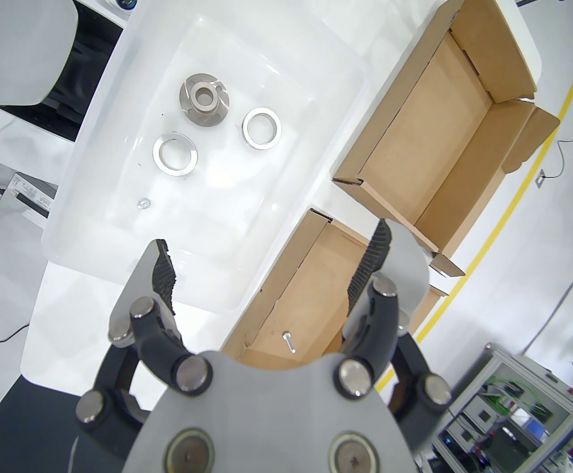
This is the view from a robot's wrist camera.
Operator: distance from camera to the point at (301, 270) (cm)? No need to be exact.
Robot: 36 cm.
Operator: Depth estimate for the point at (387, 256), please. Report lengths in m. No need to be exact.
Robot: I'd say 0.09 m.
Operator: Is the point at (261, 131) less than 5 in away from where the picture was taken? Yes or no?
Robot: No
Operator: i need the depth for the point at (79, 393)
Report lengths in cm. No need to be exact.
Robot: I'd estimate 33 cm.
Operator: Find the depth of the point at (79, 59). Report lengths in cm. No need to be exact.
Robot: That's 49 cm.
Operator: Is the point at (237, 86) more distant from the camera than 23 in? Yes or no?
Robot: No
